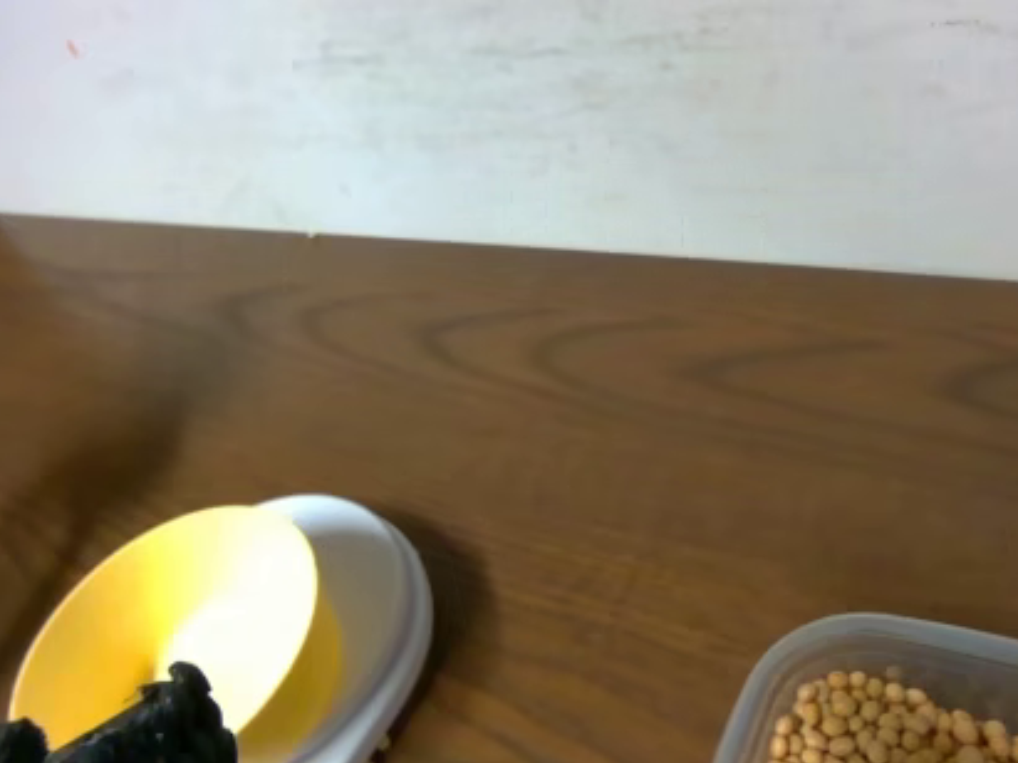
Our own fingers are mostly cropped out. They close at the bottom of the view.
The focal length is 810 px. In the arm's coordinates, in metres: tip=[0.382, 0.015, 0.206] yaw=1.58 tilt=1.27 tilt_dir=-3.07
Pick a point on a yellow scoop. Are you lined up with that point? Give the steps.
Yellow scoop: at (199, 595)
Spot straight below the gripper: below the picture
Error right in the picture: about -0.207 m
Error up in the picture: about 0.160 m
Picture right, in the arm's axes = (cos(yaw), sin(yaw)) = (cos(1.58), sin(1.58)) = (-0.009, 1.000)
Picture up, in the arm's axes = (-sin(yaw), cos(yaw)) = (-1.000, -0.009)
Move = error right * picture right + error up * picture up = -0.207 * (-0.009, 1.000) + 0.160 * (-1.000, -0.009) = (-0.158, -0.208) m
Goal = tip + move = (0.382, 0.015) + (-0.158, -0.208) = (0.224, -0.193) m
Length of the move = sqrt((-0.158)^2 + (-0.208)^2) = 0.261 m
Lined up (within 0.02 m)? 0.261 >= 0.02, so no
